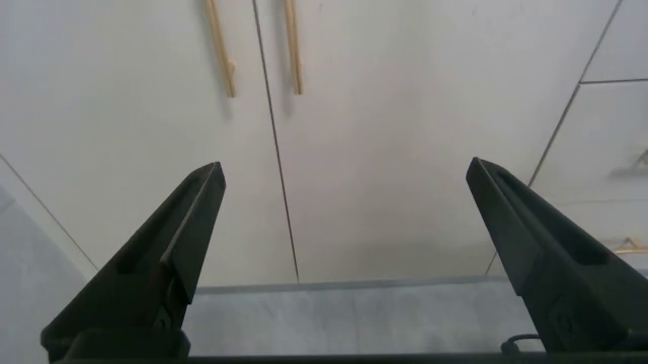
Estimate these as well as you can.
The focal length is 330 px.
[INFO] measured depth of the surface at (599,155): 19.4 in
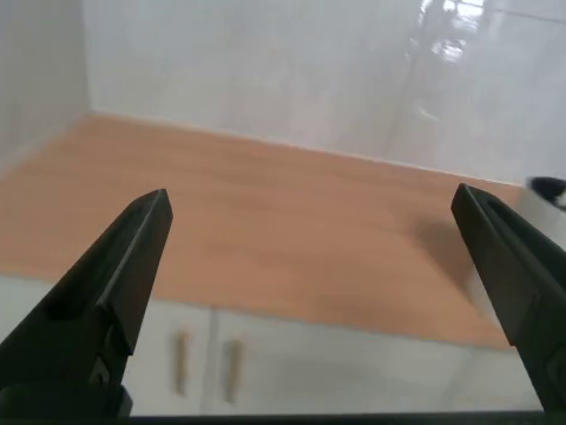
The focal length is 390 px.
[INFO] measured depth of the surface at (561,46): 34.4 in
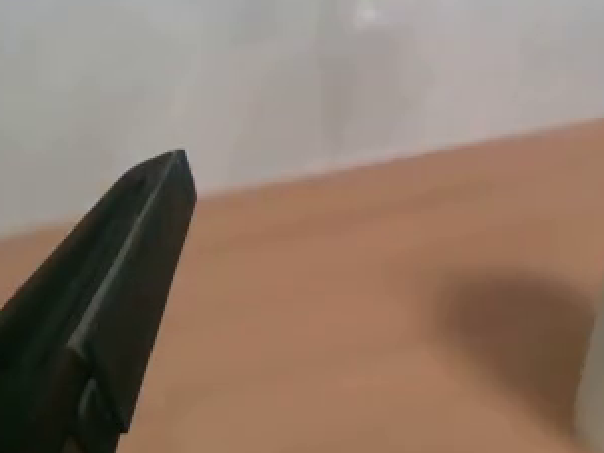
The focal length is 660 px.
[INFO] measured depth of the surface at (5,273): 29.1 in
